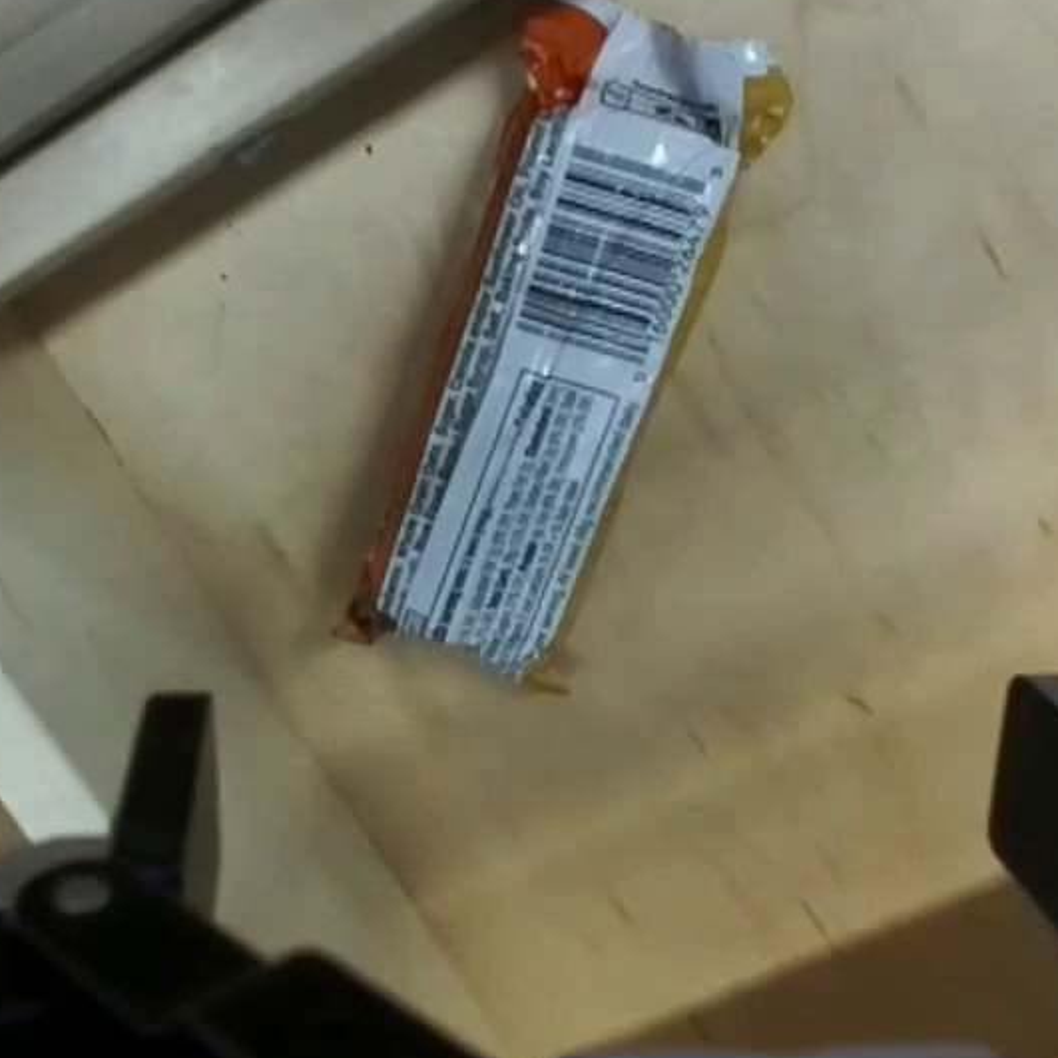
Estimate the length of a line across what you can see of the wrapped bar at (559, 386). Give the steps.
Actual span ≈ 11.5 cm
Opposite edges: (477, 661), (668, 26)
Apparent span = √((668 − 477)² + (661 − 26)²) = 663 px
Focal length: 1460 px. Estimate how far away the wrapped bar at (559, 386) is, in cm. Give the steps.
Distance from the camera = focal length × actual span ÷ apparent span = 1460 × 11.5 ÷ 663 = 25.3 cm
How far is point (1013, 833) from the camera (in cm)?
15.9
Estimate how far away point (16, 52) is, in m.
0.162
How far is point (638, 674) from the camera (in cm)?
29.6
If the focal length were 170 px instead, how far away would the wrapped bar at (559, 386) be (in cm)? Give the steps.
Distance from the camera = focal length × actual span ÷ apparent span = 170 × 11.5 ÷ 663 = 2.9 cm
